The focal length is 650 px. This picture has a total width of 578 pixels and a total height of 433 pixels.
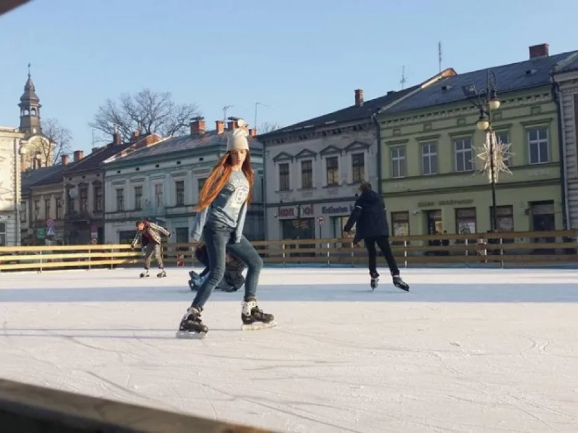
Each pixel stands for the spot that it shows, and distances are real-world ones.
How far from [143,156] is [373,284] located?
35.6 m

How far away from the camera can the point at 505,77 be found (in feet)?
101

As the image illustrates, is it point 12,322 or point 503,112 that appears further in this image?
point 503,112

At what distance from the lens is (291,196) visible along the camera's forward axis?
36001 millimetres

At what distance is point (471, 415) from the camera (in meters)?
2.85

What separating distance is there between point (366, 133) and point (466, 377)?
30146 mm

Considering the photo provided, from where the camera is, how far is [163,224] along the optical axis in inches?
1643

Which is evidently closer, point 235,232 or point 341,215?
point 235,232

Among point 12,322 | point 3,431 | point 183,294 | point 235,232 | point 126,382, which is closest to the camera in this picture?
point 3,431

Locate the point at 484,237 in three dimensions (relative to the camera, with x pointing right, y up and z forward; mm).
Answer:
(6328, -682, 21238)

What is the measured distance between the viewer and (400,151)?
3206 cm

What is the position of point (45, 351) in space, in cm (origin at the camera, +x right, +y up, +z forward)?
(-181, -101, 485)

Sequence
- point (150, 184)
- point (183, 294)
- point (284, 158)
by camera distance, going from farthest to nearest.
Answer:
point (150, 184), point (284, 158), point (183, 294)

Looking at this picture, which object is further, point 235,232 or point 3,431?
point 235,232

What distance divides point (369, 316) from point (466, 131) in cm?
2435

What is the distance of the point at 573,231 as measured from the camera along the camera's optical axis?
19.9 m

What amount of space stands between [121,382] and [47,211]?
52113 mm

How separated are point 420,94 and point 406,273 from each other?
1834 centimetres

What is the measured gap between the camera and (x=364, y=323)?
6195mm

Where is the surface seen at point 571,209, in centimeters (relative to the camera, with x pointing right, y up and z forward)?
(1147, 27, 2661)

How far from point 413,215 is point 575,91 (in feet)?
29.1

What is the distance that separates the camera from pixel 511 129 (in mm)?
28398

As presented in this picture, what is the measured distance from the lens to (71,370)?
13.3ft
